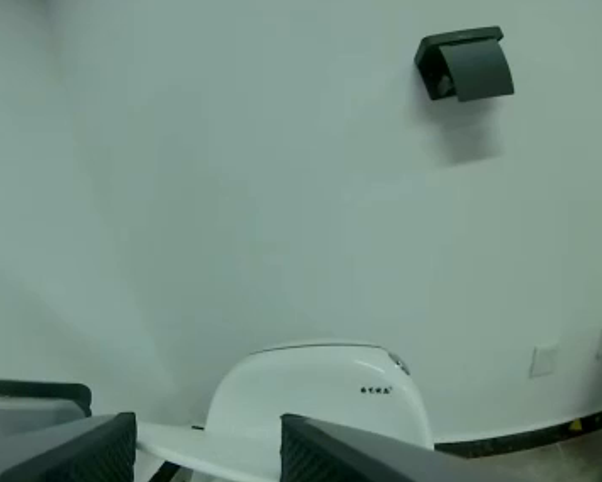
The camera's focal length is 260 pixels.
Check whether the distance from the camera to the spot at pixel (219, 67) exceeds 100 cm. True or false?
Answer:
false
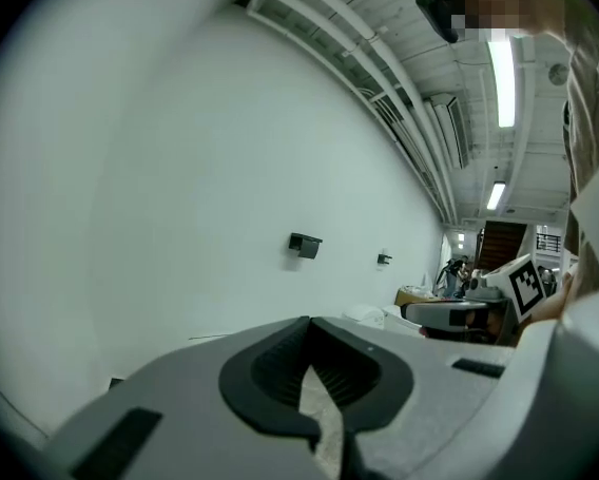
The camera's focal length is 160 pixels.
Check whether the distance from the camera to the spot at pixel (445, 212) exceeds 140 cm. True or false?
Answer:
true
